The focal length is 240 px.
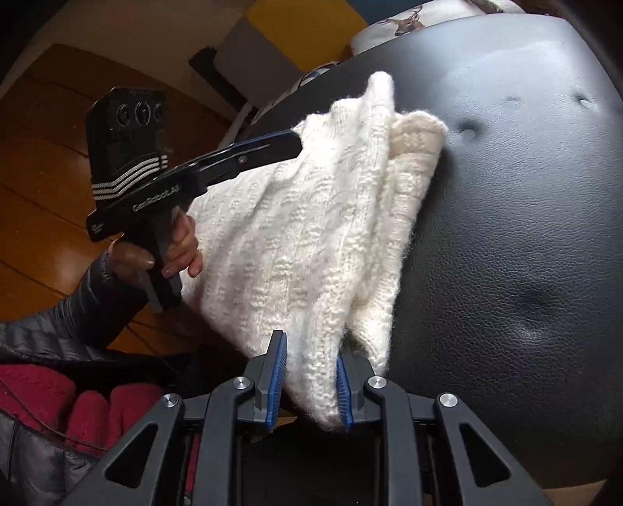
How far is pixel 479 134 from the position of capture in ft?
0.365

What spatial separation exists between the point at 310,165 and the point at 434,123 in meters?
0.091

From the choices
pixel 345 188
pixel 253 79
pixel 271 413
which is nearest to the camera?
pixel 271 413

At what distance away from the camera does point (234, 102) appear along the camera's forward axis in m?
1.085

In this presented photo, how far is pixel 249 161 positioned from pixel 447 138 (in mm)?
139

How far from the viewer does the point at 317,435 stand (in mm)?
127

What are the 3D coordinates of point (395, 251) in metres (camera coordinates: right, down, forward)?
(0.046, -0.011, 0.118)

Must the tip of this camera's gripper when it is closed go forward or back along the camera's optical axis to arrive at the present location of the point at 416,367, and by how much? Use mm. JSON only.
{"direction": "back", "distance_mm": 26}

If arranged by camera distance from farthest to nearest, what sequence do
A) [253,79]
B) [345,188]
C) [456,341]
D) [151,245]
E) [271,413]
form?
[253,79]
[151,245]
[345,188]
[456,341]
[271,413]

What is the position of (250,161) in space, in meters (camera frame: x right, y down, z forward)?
(-0.033, -0.065, 0.128)

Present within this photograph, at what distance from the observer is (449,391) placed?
8.6 cm

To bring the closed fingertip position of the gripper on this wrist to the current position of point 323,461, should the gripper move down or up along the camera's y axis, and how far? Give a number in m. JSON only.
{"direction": "down", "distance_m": 0.081}

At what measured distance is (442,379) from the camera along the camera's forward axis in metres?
0.092

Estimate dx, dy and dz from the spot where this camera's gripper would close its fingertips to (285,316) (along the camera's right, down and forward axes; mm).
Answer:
(-12, -13, -4)

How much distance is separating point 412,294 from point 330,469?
0.117 metres

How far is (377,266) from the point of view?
11.7 cm

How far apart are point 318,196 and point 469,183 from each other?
0.095m

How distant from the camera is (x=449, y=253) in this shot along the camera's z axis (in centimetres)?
11.1

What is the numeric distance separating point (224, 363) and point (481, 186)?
269 mm

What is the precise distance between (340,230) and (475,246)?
0.238ft

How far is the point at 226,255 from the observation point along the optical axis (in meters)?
0.180

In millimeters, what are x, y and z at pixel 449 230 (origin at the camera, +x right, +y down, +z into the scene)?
(80, -23, 115)

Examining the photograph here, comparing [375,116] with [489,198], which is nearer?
[489,198]

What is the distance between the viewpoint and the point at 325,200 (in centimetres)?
13.7

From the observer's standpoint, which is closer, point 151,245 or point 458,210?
point 458,210

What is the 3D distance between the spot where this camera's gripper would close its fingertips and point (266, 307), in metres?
0.030
